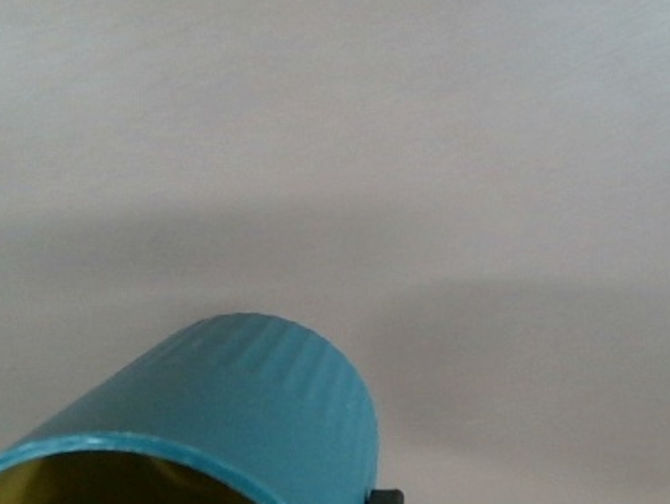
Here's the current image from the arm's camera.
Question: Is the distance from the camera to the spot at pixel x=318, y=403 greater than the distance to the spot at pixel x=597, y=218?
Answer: No.

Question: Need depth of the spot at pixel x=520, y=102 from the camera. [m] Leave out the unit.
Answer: 0.274

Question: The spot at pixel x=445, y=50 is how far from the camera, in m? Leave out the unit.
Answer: 0.275

